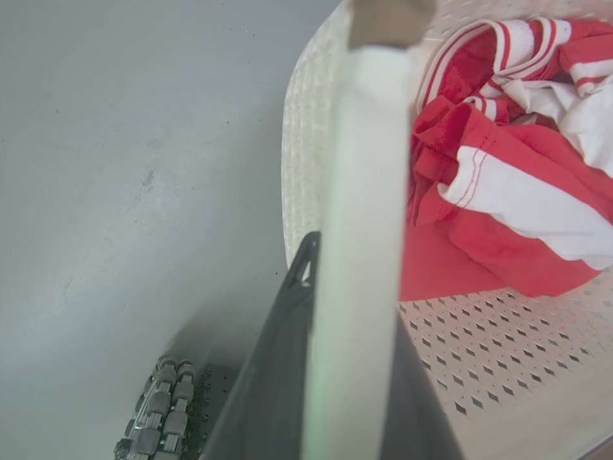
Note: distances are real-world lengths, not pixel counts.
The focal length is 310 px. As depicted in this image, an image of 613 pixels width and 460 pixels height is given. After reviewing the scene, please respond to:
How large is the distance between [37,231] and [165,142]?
0.556ft

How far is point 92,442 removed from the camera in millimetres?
439

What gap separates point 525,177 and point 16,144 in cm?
47.0

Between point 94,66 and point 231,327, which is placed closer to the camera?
point 94,66

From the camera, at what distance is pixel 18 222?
36.4 cm

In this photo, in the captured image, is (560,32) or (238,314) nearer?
(560,32)

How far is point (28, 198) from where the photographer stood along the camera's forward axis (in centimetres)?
36.1

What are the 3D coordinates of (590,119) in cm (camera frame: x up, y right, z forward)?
(6.3, 16.0, 15.4)

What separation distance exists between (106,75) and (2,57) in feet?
0.320

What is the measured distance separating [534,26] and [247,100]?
29.7cm

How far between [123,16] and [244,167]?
0.657 ft

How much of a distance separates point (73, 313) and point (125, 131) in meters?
0.225

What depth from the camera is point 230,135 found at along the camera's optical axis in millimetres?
383

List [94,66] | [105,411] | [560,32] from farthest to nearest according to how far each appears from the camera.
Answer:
[105,411] > [94,66] > [560,32]

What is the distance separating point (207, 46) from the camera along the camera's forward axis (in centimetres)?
35.9

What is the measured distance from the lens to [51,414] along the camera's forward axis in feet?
1.383

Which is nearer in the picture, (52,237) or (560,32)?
(560,32)

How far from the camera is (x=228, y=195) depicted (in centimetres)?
39.8

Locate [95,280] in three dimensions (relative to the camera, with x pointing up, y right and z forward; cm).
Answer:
(-5.9, -24.7, 39.4)

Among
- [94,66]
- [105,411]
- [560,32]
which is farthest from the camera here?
[105,411]

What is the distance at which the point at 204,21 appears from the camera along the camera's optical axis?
0.353 meters

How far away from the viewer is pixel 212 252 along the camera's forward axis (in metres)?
0.412

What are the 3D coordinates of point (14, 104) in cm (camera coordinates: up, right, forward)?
(13.0, -30.2, 33.9)
